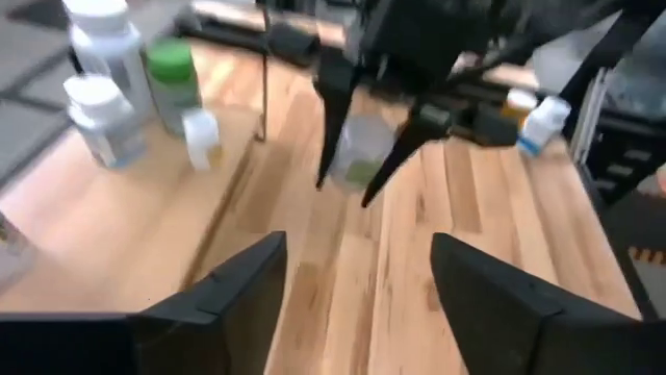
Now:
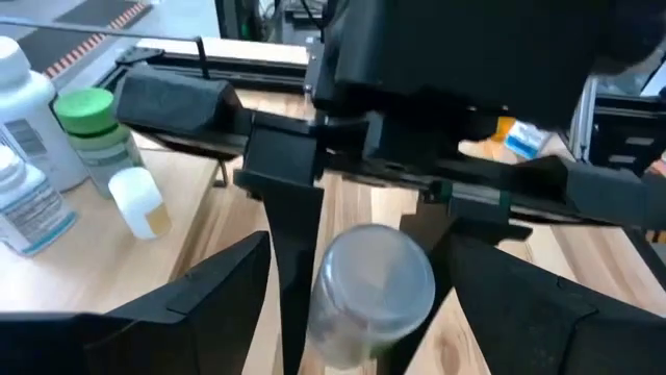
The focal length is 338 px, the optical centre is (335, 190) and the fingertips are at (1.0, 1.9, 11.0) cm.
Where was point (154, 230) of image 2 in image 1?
[211, 164]
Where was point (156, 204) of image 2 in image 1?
[215, 143]
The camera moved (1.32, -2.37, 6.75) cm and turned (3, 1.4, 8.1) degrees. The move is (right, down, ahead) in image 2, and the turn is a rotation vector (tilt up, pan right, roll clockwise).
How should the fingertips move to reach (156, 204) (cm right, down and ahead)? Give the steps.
In image 1: (215, 143)
Lens distortion: small
Without the rotation = (215, 143) rotated by (-3, -1.4, -8.1) degrees = (202, 179)
Disparity in x = 202 - 156 = 46 px
Pixels from centre = 202 - 335 = -133 px
Depth = (focal length * move right - pixels from centre * move ahead) / disparity = (338 * 1.32 - (-133) * 6.75) / 46 = (446.16 - (-897.75)) / 46 = 1343.91 / 46 = 29.2 cm
Right of the camera = (x - centre x) * depth / focal length = (156 - 335) * 29.2 / 338 = -15.5 cm
Down from the camera = (y - centre y) * depth / focal length = (204 - 190) * 29.2 / 338 = 1.2 cm
From the fingertips = (right, down, depth) - fingertips = (-15.5, 1.2, 29.2) - (1.0, 1.9, 11.0) = (-16.5, -0.7, 18.2) cm
Would closing now pinch that exact spot? no
